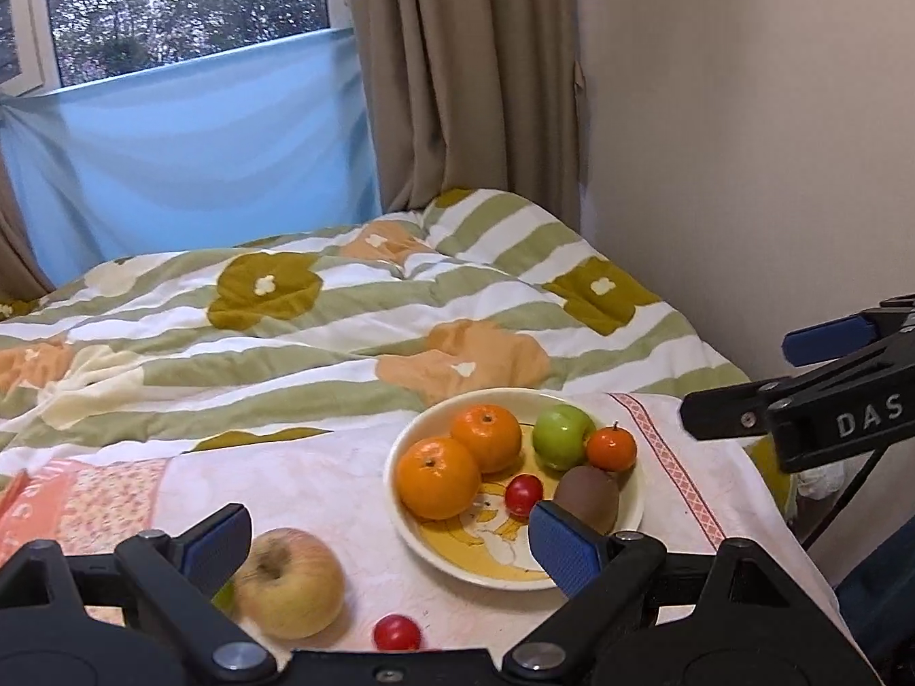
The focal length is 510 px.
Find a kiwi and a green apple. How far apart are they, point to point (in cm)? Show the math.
Kiwi: at (589, 493), depth ≈ 34.0 cm
Green apple: at (562, 428), depth ≈ 38.4 cm
Difference across the image ≈ 4.4 cm
Depth difference = 38.4 − 34.0 = 4.4 cm
Distance = √(difference across the image² + depth difference²) = √(4.4² + 4.4²) = 6.2 cm
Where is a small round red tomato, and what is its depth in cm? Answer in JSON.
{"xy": [392, 633], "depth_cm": 29.2}
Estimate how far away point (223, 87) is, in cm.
123.0
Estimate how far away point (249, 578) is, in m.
0.30
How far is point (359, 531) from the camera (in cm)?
38.4
